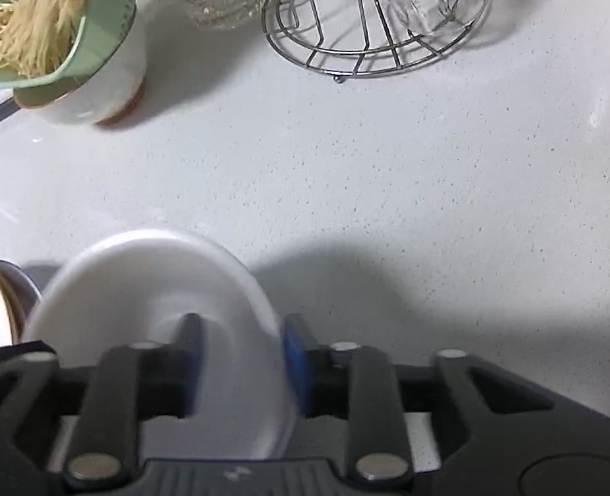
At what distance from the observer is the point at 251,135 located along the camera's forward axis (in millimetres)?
299

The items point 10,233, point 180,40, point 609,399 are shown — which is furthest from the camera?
point 180,40

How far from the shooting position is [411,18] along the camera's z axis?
10.61 inches

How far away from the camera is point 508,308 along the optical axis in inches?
8.35

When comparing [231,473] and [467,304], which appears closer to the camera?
[231,473]

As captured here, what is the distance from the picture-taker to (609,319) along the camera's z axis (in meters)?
0.194

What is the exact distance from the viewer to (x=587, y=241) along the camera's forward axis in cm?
21.1

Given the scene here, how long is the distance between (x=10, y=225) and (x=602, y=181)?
0.407 meters

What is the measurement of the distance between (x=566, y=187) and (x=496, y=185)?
1.50 inches

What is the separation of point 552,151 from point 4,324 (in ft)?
1.004

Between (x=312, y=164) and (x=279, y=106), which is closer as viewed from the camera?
(x=312, y=164)

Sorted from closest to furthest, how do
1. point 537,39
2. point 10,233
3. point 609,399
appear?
point 609,399 < point 537,39 < point 10,233

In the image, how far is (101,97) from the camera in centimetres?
29.6

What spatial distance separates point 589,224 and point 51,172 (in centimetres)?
37.1

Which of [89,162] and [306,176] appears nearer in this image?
[306,176]

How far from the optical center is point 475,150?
0.816ft

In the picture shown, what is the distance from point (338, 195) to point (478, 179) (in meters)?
0.075

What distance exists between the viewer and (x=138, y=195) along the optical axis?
1.011 feet

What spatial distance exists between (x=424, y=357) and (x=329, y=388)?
0.428 feet

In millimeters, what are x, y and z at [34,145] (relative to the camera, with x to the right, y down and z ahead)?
(-233, -87, 373)

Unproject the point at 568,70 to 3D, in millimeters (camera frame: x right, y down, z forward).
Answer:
(161, -100, 249)

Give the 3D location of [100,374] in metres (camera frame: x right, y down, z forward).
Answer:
(-0.037, 0.024, 0.082)

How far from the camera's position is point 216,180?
292mm
